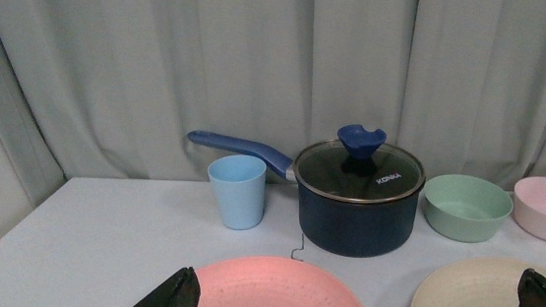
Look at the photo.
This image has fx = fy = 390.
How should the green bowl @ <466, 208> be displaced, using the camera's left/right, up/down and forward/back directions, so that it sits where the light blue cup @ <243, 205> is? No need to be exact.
323 mm left; 8 mm up; 75 mm back
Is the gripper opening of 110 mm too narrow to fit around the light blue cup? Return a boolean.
false
